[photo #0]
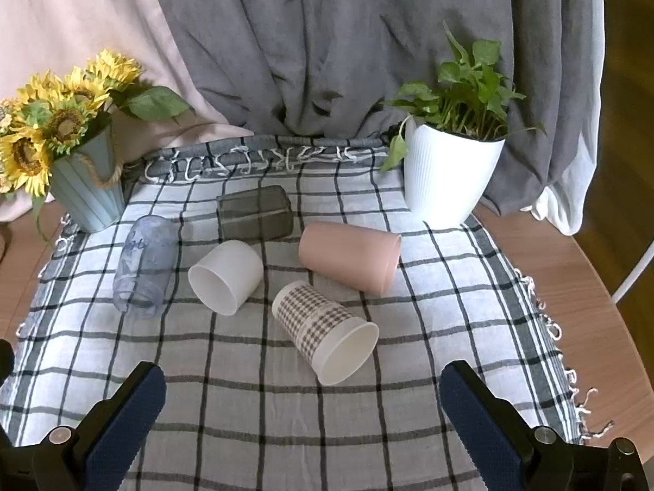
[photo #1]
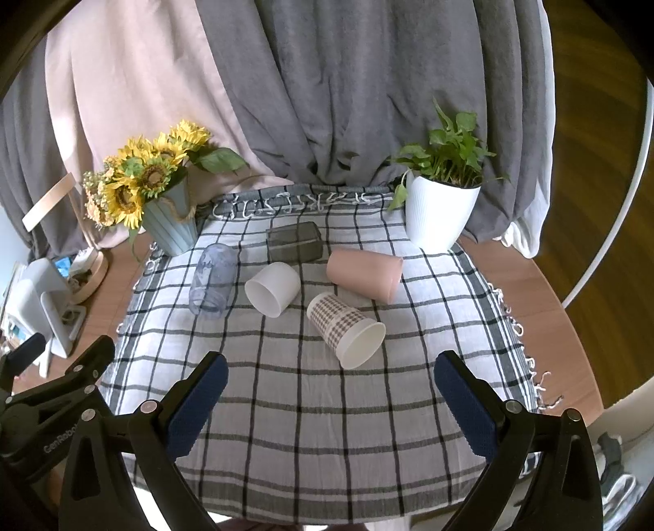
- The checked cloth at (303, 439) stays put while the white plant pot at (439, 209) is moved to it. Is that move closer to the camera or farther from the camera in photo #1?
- closer
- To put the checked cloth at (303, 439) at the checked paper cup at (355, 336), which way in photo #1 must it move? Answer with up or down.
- up
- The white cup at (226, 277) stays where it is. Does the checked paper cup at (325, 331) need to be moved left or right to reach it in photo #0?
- left
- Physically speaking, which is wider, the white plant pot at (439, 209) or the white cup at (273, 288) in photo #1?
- the white plant pot
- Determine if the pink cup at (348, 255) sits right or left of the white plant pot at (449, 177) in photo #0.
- left
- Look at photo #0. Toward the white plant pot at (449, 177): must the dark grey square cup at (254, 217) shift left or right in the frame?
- right
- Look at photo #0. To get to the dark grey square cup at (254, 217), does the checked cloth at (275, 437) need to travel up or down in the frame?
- up
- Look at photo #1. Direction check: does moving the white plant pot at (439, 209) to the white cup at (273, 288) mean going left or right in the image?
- left
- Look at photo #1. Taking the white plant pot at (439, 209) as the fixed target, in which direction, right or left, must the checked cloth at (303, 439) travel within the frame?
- right
